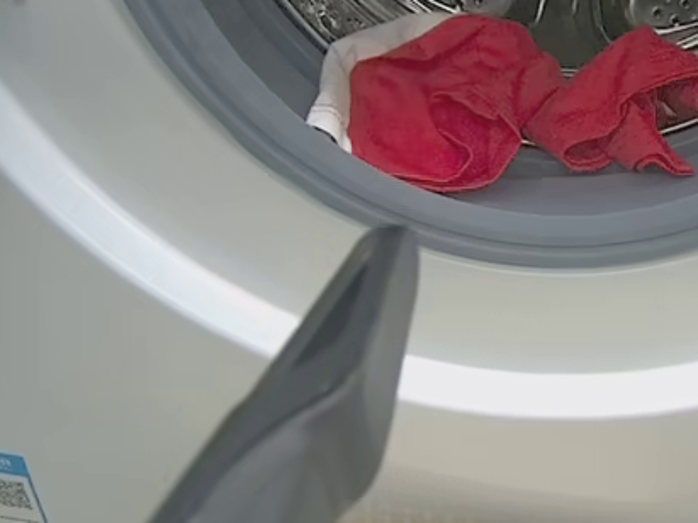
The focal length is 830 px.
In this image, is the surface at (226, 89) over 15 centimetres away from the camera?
Yes
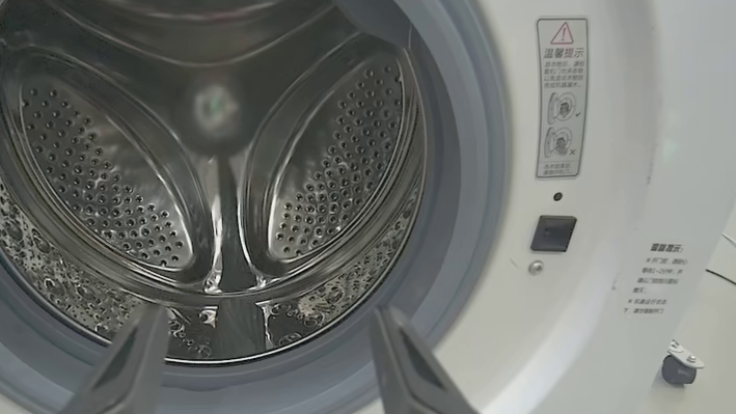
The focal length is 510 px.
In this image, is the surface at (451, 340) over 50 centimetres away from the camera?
No
